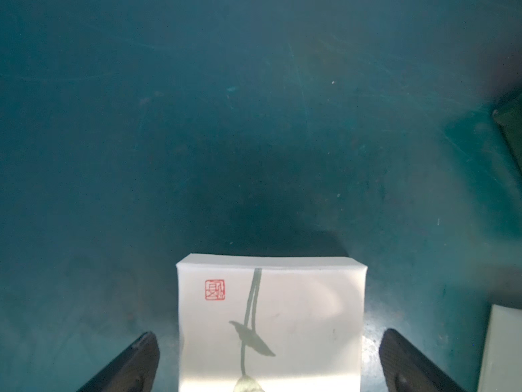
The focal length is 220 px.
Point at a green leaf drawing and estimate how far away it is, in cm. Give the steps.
Pixel: (249, 336)
Edge pixels: (232, 321), (267, 355)
Size in the image = √((267 - 232)² + (355 - 321)²) = 49 px
Real size ≈ 2.2 cm
Depth = focal length × real size / size in the image = 220 × 2.2 / 49 = 9.9 cm
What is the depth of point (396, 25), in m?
0.12
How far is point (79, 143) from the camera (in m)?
0.12
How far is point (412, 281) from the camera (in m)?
0.13
